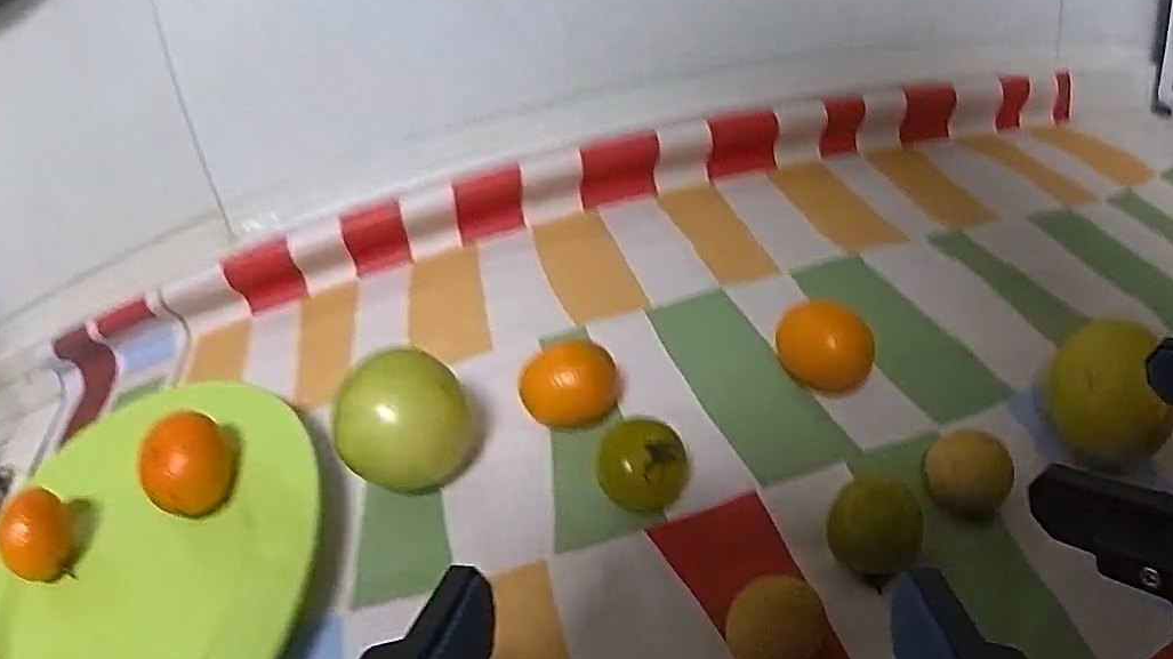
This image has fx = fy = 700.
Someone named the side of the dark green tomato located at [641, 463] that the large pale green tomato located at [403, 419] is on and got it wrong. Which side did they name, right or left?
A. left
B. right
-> B. right
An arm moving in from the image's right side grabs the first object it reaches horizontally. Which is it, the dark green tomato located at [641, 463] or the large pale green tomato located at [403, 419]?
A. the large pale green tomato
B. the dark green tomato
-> B. the dark green tomato
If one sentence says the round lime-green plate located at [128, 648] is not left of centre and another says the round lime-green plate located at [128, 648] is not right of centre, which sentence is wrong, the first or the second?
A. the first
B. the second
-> A. the first
